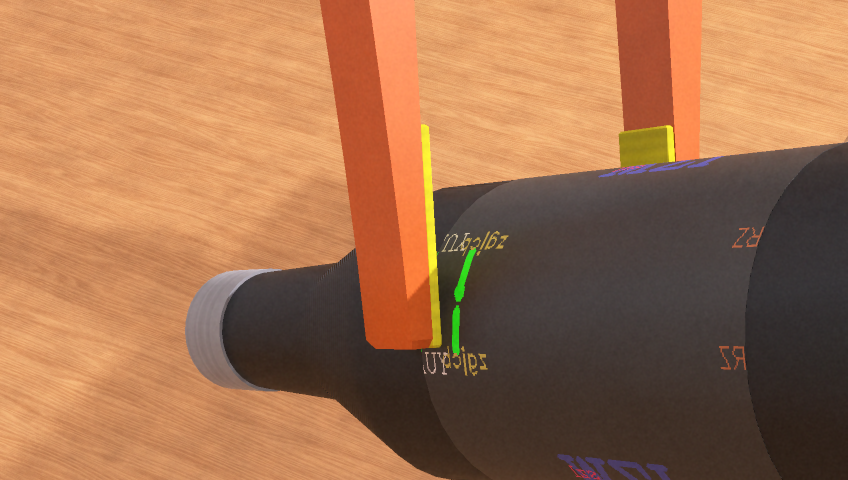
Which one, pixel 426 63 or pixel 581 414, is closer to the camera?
pixel 581 414

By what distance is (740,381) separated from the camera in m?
0.21

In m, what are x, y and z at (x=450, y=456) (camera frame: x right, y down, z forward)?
(0.005, 0.040, 0.279)

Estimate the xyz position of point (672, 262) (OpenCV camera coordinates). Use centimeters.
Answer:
(3.7, 0.3, 22.5)

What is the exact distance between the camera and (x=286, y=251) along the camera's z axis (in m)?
1.59

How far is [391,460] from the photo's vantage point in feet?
4.42

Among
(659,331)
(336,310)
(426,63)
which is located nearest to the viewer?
(659,331)

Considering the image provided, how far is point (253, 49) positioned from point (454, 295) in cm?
168.9

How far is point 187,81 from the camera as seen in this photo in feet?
6.12

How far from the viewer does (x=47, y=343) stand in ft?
4.88

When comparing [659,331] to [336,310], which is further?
[336,310]

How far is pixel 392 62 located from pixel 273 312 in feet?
0.32

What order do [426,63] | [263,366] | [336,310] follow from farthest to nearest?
[426,63] → [263,366] → [336,310]

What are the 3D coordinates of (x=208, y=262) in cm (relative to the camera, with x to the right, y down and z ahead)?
(-22.6, 2.4, 158.0)

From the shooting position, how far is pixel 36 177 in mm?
1712

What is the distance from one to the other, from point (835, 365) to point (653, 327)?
0.109 ft

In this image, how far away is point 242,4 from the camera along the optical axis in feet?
6.60

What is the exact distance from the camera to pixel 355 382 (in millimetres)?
289

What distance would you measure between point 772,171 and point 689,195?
1.4 centimetres

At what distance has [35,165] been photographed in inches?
68.14

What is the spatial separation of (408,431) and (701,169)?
8.0 cm

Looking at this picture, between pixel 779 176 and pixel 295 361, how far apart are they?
142 mm
